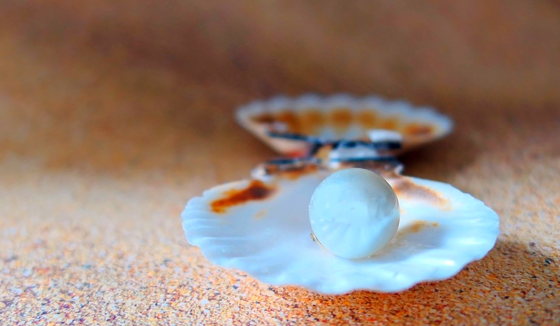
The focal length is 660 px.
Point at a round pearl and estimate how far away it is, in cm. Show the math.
Position in the image: (354, 213)
Edges: (311, 227), (396, 199)
Span in the image = √((396 − 311)² + (227 − 199)²) = 89 px
True span ≈ 1.2 cm
Distance from the camera = focal length × true span ÷ span in the image = 660 × 1.2 ÷ 89 = 8.9 cm
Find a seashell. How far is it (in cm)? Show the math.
Position in the image: (295, 255)
Edges: (184, 224), (496, 237)
Span in the image = √((496 − 184)² + (237 − 224)²) = 312 px
True span ≈ 4.4 cm
Distance from the camera = focal length × true span ÷ span in the image = 660 × 4.4 ÷ 312 = 9.3 cm
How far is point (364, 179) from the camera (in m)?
0.089
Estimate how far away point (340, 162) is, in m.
0.117
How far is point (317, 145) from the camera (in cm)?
12.3
